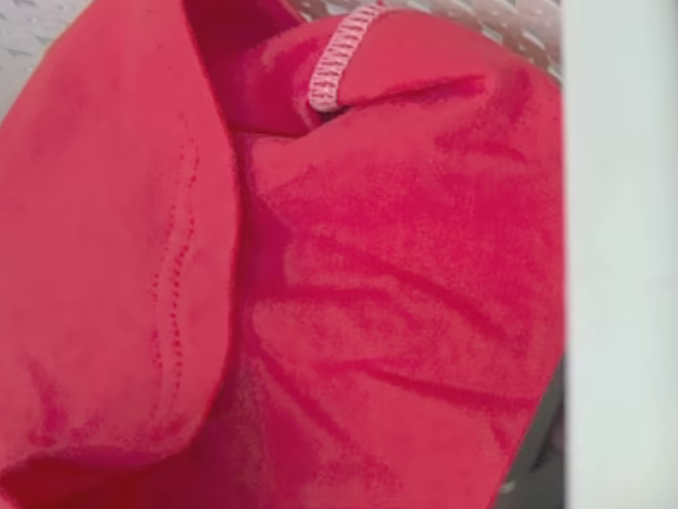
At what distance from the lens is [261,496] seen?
0.180 m

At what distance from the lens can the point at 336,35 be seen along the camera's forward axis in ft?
0.549

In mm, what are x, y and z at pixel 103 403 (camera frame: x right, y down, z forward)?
(-43, 28, 186)

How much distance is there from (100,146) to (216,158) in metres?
0.031

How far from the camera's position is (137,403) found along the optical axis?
0.182 m

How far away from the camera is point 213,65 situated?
0.180 meters

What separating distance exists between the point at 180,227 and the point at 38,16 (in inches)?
2.60

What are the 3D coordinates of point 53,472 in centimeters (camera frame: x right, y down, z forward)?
(-5.1, 4.1, 18.6)

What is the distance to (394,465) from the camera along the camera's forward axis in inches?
6.53

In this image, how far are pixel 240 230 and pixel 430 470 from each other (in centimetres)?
5.8

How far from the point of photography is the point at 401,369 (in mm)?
164

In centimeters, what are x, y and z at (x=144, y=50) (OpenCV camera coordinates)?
(-3.6, -4.0, 18.2)

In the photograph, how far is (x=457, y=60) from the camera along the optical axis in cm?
15.5

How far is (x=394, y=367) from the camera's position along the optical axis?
0.165 m

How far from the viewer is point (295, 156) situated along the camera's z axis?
0.561ft

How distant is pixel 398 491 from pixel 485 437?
0.020 meters
